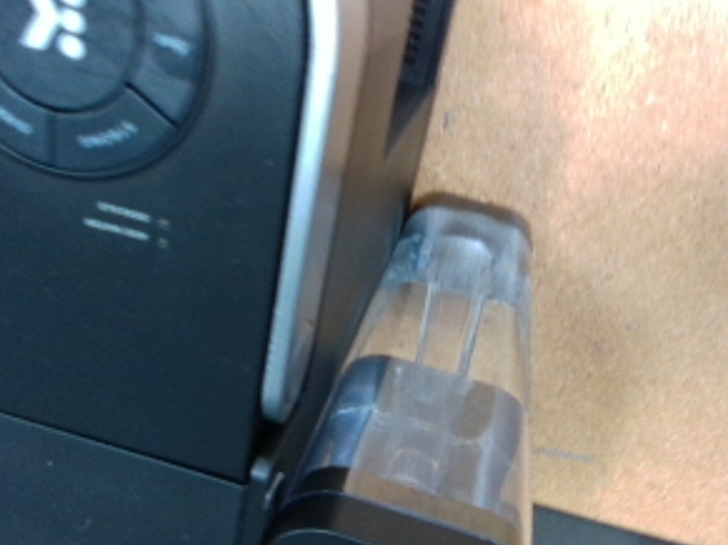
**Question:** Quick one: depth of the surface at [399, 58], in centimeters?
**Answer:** About 25.1 cm.

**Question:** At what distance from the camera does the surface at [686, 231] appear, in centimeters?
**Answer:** About 45.9 cm.

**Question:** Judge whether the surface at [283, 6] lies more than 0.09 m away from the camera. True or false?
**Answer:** True.

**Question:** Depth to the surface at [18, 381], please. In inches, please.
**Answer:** About 8.1 in.

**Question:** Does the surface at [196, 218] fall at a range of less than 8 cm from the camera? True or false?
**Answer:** False.

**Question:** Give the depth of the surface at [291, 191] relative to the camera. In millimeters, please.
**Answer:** About 167 mm.

